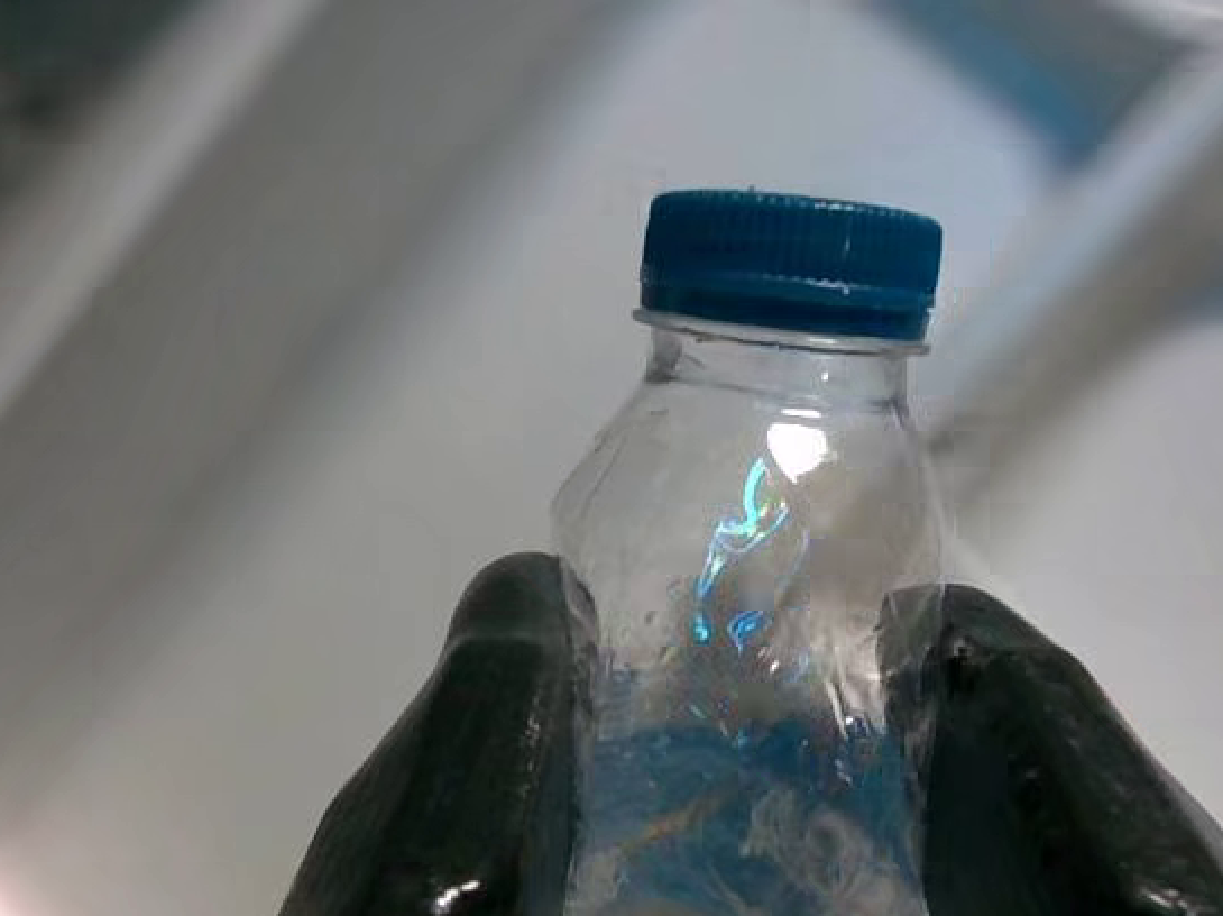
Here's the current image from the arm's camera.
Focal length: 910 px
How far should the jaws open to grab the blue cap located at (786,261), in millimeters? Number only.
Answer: 11
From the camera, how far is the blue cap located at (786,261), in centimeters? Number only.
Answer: 7.6
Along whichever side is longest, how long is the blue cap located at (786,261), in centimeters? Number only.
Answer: 2.8
